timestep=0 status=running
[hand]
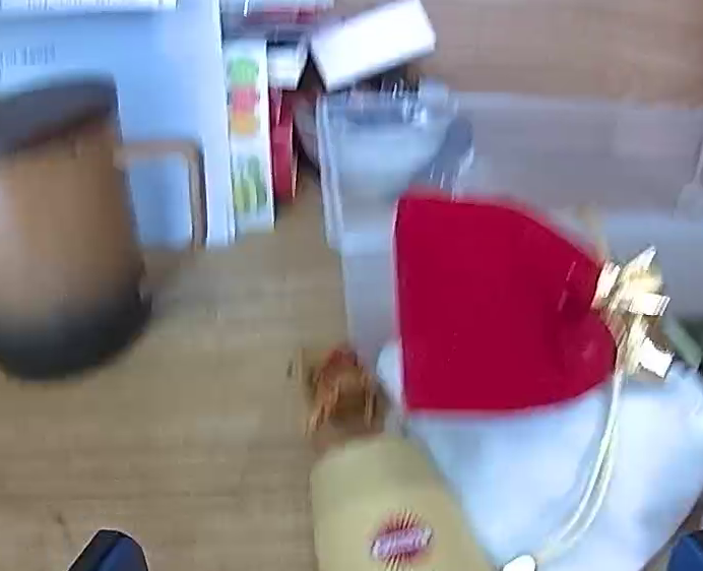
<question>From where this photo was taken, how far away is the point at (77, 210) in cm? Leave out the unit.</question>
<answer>22.6</answer>
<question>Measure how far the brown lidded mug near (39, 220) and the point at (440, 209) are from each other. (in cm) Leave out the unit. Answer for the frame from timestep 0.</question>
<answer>14.8</answer>
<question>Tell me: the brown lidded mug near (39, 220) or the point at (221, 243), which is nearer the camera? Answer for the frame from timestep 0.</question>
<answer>brown lidded mug near (39, 220)</answer>
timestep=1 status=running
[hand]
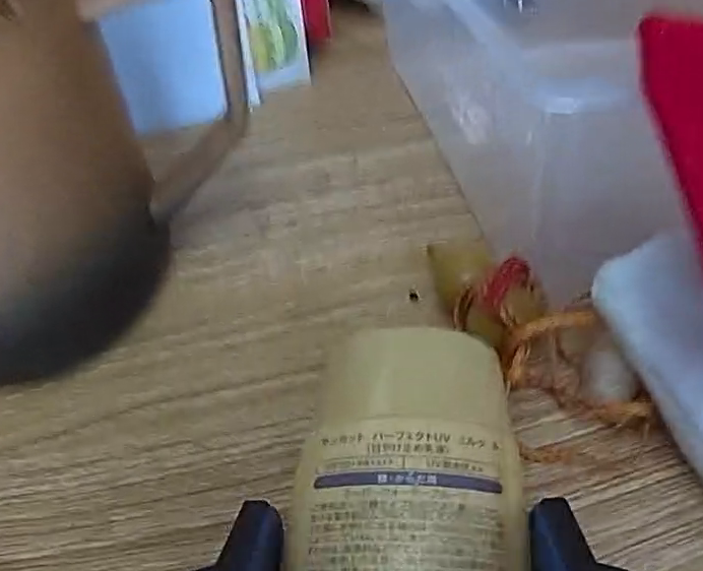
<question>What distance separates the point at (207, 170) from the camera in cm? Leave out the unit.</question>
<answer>17.0</answer>
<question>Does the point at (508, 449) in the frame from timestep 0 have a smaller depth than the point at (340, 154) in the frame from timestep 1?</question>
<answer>yes</answer>
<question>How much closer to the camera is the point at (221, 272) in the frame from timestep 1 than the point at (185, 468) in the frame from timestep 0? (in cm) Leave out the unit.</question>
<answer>2.9</answer>
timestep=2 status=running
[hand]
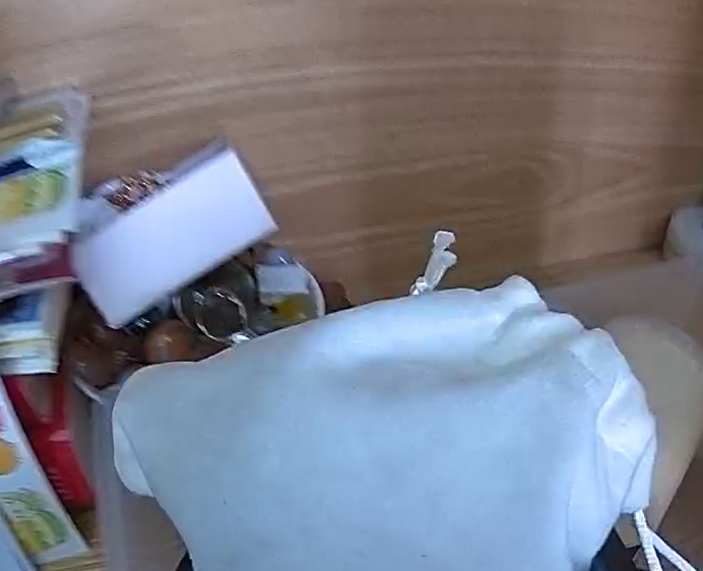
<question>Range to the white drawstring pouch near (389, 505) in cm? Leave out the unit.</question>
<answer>8.6</answer>
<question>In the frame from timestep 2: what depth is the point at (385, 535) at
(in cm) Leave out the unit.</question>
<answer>8.5</answer>
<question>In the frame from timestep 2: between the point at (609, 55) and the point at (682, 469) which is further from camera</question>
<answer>point at (609, 55)</answer>
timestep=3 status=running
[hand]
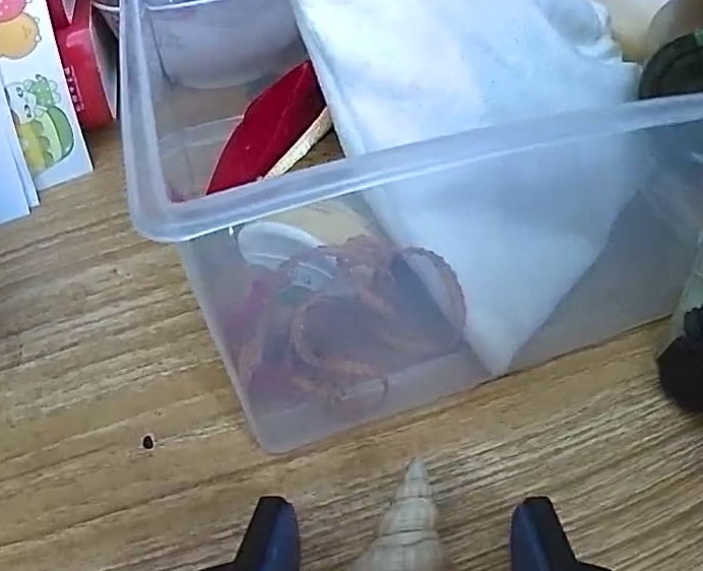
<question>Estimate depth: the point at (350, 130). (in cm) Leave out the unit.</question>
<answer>13.9</answer>
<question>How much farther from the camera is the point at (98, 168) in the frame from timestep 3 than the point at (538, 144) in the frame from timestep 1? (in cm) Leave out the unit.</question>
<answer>11.1</answer>
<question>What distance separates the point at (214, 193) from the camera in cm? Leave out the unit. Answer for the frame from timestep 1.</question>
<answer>21.3</answer>
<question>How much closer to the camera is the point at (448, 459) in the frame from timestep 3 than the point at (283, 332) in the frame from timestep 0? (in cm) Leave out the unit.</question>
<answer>14.8</answer>
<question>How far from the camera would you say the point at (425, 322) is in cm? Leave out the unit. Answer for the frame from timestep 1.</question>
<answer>16.5</answer>
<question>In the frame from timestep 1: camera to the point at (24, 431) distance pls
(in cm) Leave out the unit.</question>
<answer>15.4</answer>
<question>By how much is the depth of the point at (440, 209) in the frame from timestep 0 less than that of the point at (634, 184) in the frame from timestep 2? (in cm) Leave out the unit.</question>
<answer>15.7</answer>
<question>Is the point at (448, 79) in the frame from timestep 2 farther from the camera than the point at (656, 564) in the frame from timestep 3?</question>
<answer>yes</answer>
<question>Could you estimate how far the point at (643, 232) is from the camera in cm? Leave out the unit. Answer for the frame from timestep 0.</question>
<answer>21.2</answer>
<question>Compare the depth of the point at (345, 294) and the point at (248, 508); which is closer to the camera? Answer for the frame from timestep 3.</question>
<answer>point at (345, 294)</answer>
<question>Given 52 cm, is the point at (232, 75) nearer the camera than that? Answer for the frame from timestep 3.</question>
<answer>yes</answer>
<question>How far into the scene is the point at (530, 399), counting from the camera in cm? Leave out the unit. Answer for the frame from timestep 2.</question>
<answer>9.6</answer>
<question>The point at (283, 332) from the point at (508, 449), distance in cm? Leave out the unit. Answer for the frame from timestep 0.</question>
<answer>13.1</answer>
